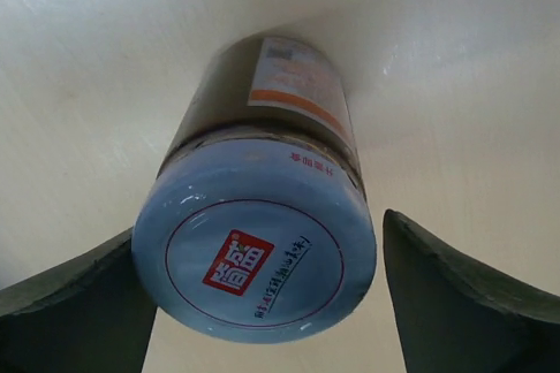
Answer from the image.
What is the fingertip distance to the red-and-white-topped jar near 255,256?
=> approx 4.7 centimeters
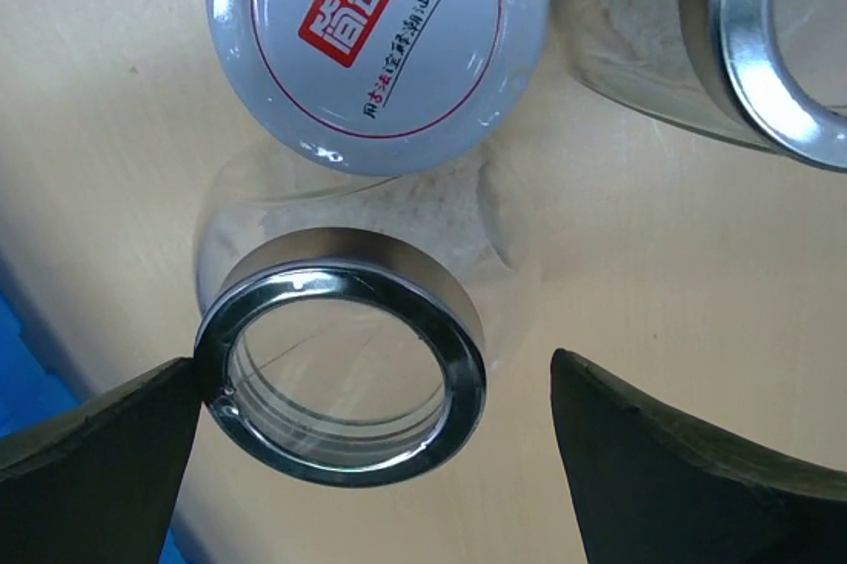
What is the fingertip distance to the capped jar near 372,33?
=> approx 7.7 centimeters
